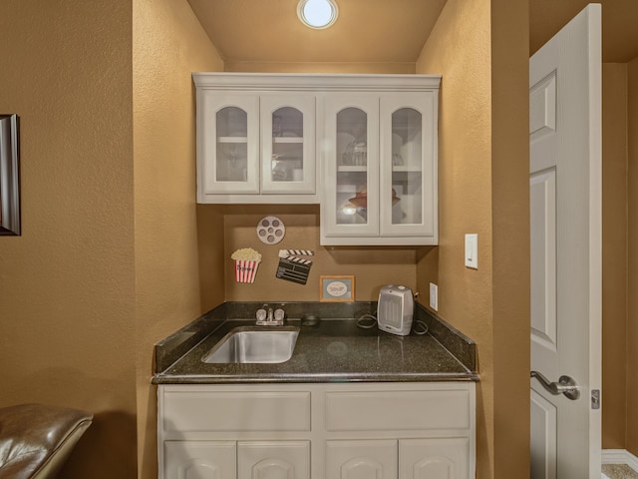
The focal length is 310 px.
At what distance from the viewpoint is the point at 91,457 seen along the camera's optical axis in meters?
1.12

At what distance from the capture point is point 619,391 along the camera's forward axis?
80.1 inches

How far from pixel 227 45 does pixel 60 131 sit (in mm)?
1097

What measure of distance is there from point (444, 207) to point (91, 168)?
1.48 metres

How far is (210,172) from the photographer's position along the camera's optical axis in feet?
5.29

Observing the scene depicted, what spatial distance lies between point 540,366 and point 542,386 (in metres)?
0.08

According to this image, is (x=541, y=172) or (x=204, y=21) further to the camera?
(x=204, y=21)

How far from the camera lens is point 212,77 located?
5.20 feet

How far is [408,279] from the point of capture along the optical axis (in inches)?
79.0

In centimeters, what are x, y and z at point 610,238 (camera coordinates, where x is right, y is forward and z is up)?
(188, 203, 1)

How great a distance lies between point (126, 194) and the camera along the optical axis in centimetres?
110

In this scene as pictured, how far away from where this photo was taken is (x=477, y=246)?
1190 millimetres

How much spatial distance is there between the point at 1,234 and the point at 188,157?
750 millimetres

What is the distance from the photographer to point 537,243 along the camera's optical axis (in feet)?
3.91

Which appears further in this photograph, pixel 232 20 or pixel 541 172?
pixel 232 20

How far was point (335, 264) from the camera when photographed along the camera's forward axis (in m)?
2.02

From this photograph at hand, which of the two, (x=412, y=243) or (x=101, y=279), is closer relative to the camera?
(x=101, y=279)

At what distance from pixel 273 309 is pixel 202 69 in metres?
1.42

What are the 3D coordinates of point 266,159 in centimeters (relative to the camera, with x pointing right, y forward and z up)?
(-27, 162, 41)

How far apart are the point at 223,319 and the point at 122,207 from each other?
1052mm

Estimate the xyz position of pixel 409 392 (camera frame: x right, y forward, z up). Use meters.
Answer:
(0.35, 1.21, -0.59)
